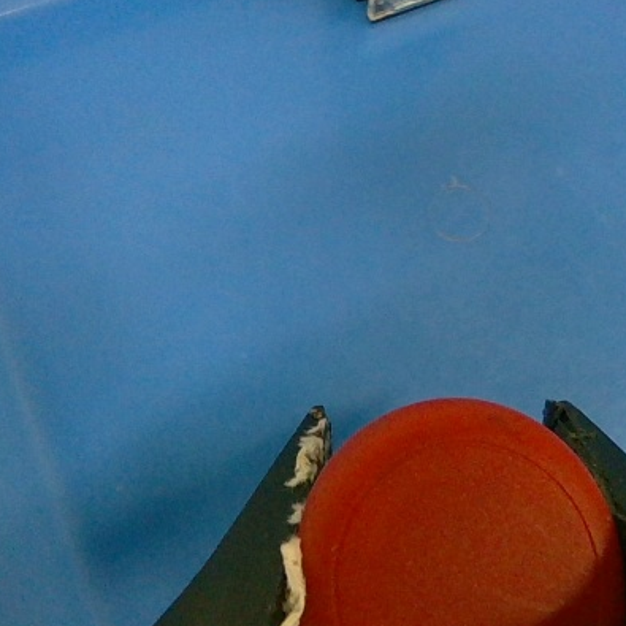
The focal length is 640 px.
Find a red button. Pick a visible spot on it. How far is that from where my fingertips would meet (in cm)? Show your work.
Where the fingertips would meet: pixel (439, 434), depth ~ 10.0 cm
Red button: pixel (458, 531), depth ~ 7.0 cm
Ahead = object depth - fingertip depth = 7.0 - 10.0 = -3.0 cm
Right of the fingertips ~ -0.1 cm
Down from the fingertips ~ 0.4 cm
Distance = sqrt(ahead**2 + right**2 + down**2) = sqrt((-3.0)**2 + (-0.1)**2 + 0.4**2) = 3.0 cm
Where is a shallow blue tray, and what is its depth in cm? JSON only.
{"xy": [184, 205], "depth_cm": 15.9}
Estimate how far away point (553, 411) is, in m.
0.09
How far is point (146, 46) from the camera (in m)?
0.17
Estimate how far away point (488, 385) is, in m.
0.15
